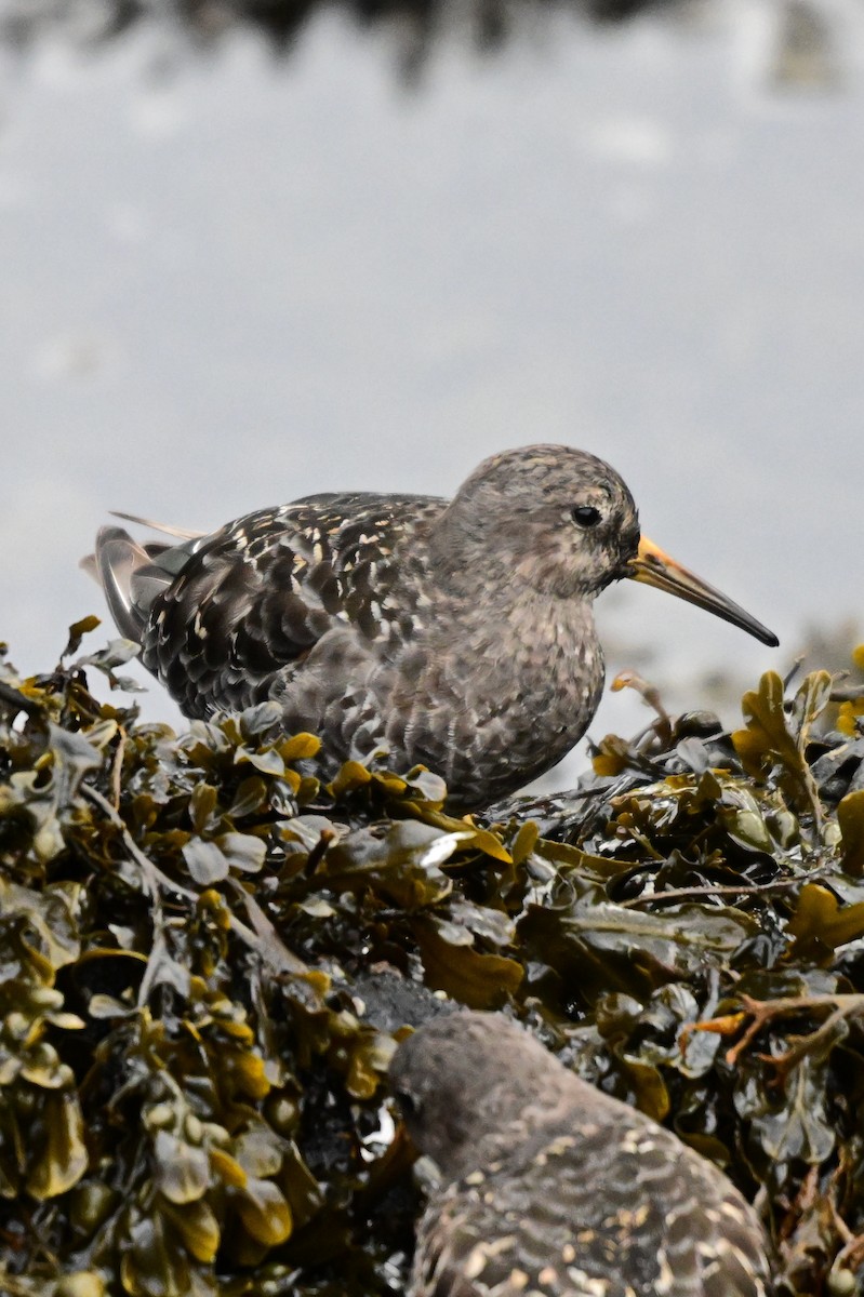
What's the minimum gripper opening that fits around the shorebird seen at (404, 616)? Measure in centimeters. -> approx. 6.6 centimeters
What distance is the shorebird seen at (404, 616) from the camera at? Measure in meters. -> approx. 0.449 meters
